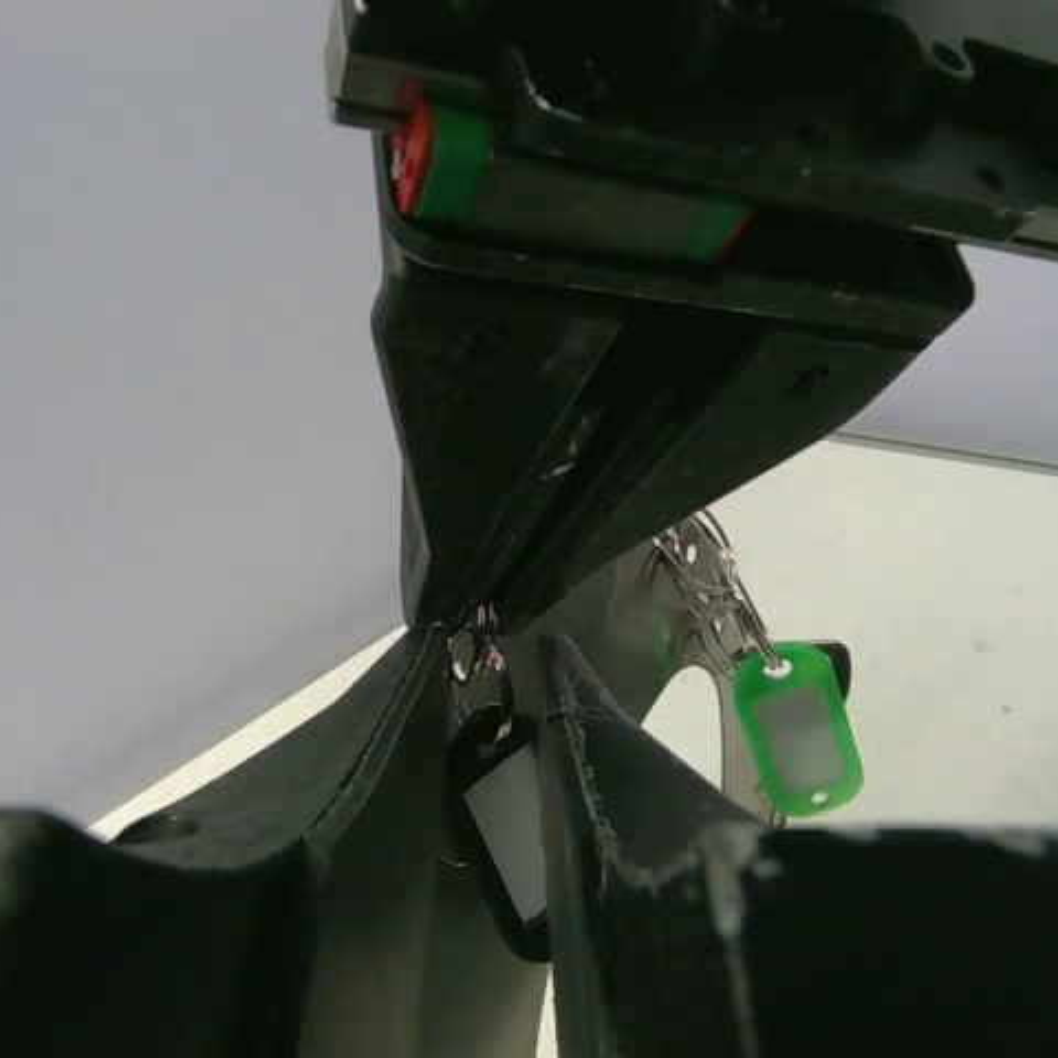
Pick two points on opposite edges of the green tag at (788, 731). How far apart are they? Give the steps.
Real span ~ 2.1 cm
Opposite edges: (749, 745), (845, 713)
Span in pixels = sqrt((845 - 749)**2 + (745 - 713)**2) = 101 px
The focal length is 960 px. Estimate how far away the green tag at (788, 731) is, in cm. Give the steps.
Distance = focal length * real span / span in pixels = 960 * 2.1 / 101 = 20.0 cm
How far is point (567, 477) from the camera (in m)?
0.119
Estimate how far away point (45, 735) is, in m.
0.666
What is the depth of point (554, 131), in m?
0.069
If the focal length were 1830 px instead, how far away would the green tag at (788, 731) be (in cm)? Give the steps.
Distance = focal length * real span / span in pixels = 1830 * 2.1 / 101 = 38.0 cm
